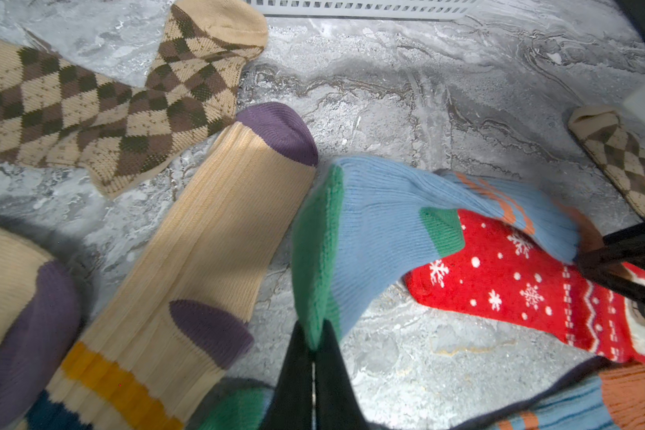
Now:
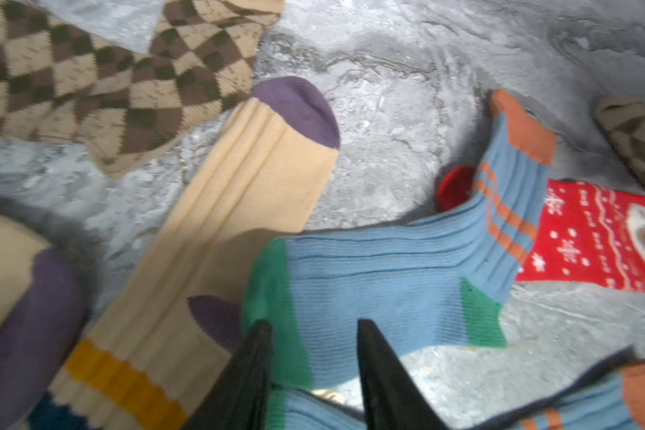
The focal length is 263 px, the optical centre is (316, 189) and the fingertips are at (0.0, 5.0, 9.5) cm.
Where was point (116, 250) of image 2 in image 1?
[112, 263]
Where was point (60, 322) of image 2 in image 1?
[59, 327]
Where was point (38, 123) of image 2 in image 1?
[46, 152]
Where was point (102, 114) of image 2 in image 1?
[100, 142]
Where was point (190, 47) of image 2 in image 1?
[181, 80]
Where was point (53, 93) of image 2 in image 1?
[61, 125]
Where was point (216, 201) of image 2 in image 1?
[201, 216]
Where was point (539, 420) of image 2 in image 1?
[516, 422]
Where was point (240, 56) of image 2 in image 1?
[225, 86]
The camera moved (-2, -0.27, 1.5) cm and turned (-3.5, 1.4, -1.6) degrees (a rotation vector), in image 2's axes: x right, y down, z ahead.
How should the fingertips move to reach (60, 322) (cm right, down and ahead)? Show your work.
Same point in image 1: (59, 327)
Lens distortion: small
Corrected for the turn = (59, 327) rotated by (3.5, -1.4, 1.6) degrees = (50, 303)
Parallax in y = 303 - 322 = -19 px
Pixels from centre = 303 - 189 = 114 px
Depth = (focal length · move down - pixels from centre · move ahead) / parallax = (263 · (-0.27) - 114 · 1.5) / (-19) = (-71.01 - 171) / (-19) = -242.01 / (-19) = 12.7 cm
Right of the camera ≈ -12.4 cm
Down from the camera ≈ 6.0 cm
Offset = (right, down, depth) - fingertips = (-12.4, 6.0, 12.7) - (0.0, 5.0, 9.5) = (-12.4, 1.0, 3.2) cm
Between the fingers? no
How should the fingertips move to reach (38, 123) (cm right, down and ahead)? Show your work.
Same point in image 1: (46, 152)
Lens distortion: small
Corrected for the turn = (46, 152) rotated by (3.5, -1.4, 1.6) degrees = (31, 126)
Parallax in x = 31 - 38 = -7 px, too small to triangulate
Estimated depth ≈ 13.8 cm
Right of the camera ≈ -14.6 cm
Down from the camera ≈ -3.2 cm
Offset = (right, down, depth) - fingertips = (-14.6, -3.2, 13.8) - (0.0, 5.0, 9.5) = (-14.6, -8.2, 4.3) cm
Between the fingers? no
